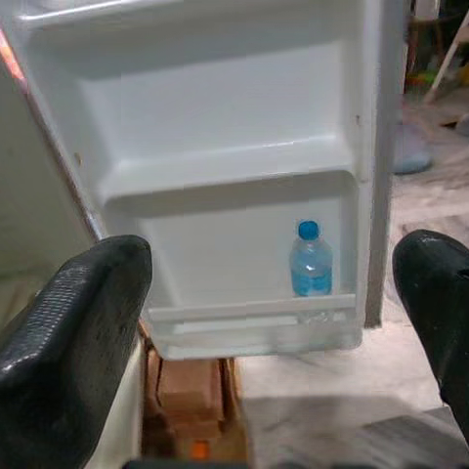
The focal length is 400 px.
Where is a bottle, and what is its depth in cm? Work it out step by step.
Pixel: (310, 260)
Opposite edges: (289, 258), (332, 258)
Span in pixels = 332 - 289 = 43 px
Physical span ≈ 6.1 cm
Distance = focal length × physical span / span in pixels = 400 × 6.1 / 43 = 56.7 cm
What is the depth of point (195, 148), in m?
0.499
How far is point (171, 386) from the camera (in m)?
0.805
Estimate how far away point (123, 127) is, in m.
0.490
